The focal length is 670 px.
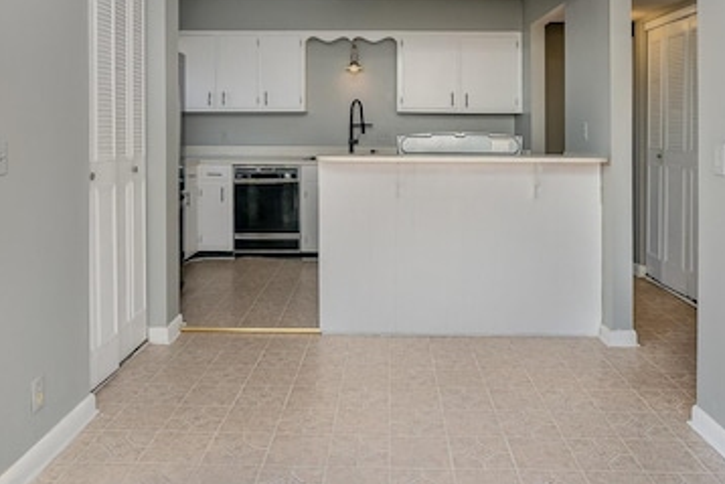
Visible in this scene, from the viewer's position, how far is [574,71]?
171 inches

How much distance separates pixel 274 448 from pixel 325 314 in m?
1.54

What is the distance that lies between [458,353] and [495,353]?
202 mm

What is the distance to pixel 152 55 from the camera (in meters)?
3.73

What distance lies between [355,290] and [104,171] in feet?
5.30

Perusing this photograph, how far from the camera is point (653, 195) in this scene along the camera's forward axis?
17.6 ft

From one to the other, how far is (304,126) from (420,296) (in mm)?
3137

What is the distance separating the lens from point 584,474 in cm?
242

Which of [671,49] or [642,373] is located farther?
[671,49]

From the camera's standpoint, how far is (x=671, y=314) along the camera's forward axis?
14.7ft

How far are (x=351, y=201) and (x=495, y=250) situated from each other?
3.00ft

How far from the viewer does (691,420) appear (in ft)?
9.29

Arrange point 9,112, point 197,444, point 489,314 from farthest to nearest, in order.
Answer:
point 489,314 > point 197,444 > point 9,112

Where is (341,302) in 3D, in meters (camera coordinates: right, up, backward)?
(-0.12, -0.36, -4.11)

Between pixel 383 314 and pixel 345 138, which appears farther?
pixel 345 138

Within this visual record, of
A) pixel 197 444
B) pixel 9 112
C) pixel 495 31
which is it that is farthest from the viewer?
pixel 495 31

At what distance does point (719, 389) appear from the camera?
103 inches

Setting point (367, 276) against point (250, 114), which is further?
point (250, 114)

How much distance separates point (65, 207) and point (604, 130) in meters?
2.91

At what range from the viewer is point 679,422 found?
2852 mm

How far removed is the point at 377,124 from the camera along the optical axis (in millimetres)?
6616

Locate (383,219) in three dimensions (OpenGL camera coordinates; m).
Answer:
(0.13, 0.14, -4.04)

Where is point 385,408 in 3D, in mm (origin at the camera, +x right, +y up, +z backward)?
(105, -717, -3019)
